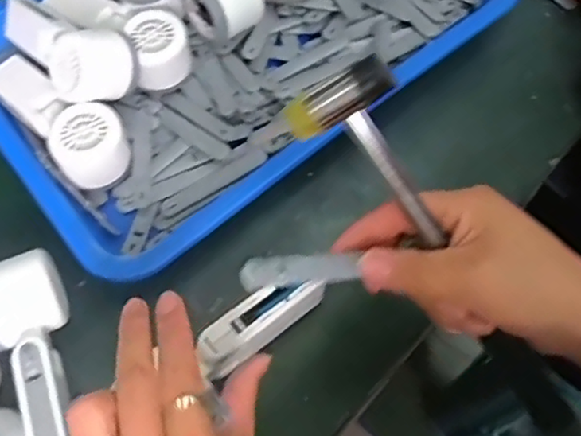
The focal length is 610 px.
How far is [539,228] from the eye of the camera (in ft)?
1.16

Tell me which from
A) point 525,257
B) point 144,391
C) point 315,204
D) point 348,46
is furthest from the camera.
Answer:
point 348,46

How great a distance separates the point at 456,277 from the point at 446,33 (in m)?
0.29

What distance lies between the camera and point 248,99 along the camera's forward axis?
50.4 centimetres

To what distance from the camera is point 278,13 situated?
573 millimetres

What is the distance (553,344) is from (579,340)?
0.042 ft

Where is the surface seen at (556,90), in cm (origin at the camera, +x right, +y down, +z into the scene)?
(22.8, -11.2, 54.7)

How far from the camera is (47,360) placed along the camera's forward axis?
1.286ft

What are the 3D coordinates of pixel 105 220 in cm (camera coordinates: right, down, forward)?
(-14.8, 0.2, 47.7)

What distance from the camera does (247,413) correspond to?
33.8cm

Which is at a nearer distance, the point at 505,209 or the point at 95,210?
the point at 505,209

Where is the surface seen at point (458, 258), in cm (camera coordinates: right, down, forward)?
(8.9, 2.0, 34.7)

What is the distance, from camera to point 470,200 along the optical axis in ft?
1.16

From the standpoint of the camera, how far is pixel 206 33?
547 millimetres

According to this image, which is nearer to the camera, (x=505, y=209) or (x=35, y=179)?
(x=505, y=209)

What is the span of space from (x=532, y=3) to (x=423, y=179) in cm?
22.3

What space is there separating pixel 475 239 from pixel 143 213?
25.8 cm

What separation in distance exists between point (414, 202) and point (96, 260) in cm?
23.0

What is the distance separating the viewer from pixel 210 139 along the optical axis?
0.50 metres

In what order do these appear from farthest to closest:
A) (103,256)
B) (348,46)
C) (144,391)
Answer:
(348,46)
(103,256)
(144,391)

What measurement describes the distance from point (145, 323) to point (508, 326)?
0.633ft

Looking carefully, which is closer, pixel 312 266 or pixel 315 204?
pixel 312 266

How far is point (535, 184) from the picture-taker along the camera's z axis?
20.94 inches
